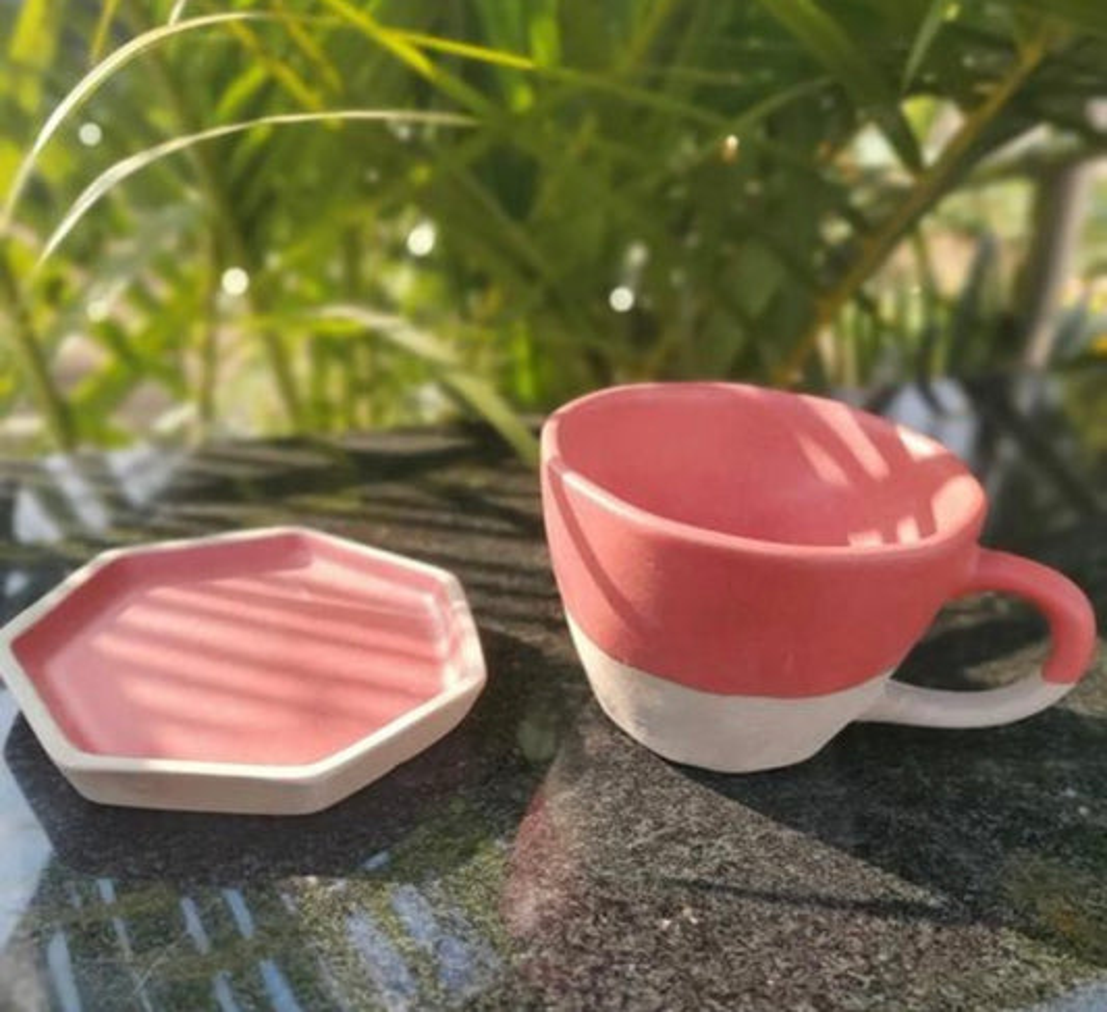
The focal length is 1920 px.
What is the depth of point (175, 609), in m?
0.473
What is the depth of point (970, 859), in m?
0.412
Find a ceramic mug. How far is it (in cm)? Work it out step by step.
Location: (771, 570)
Endpoints: (543, 503), (1091, 657)
Apparent size = sqrt((1091 - 543)**2 + (657 - 503)**2) = 569 px
Physical size ~ 12.3 cm
Distance = focal length * physical size / apparent size = 1920 * 12.3 / 569 = 41.5 cm
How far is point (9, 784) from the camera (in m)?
0.419
